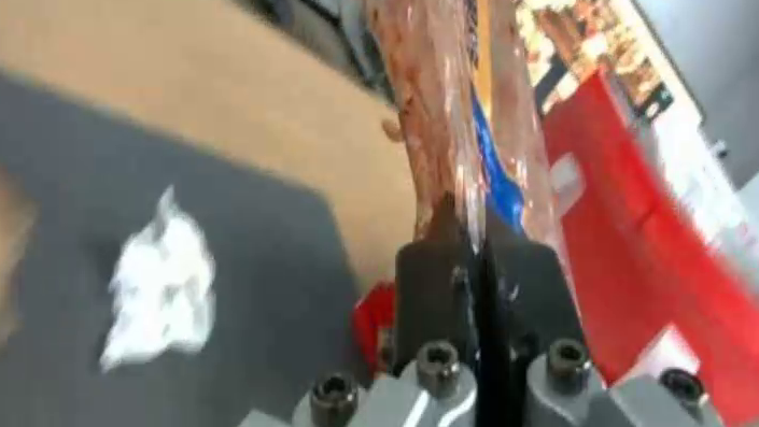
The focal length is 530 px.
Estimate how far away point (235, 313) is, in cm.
41.5
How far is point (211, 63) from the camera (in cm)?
58.5
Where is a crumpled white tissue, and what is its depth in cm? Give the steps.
Location: (157, 294)
Edges: (113, 275), (212, 289)
Apparent size = √((212 − 113)² + (289 − 275)²) = 100 px
True size ≈ 6.3 cm
Distance from the camera = focal length × true size / apparent size = 530 × 6.3 / 100 = 33.4 cm
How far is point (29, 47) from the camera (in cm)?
41.1
